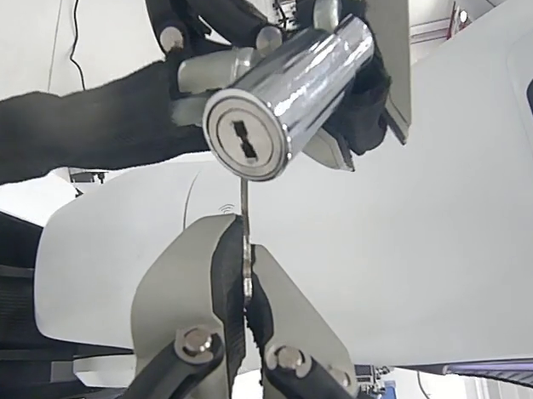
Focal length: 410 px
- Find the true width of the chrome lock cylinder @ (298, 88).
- 1.8 cm.
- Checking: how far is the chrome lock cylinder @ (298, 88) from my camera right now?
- 7.7 cm.
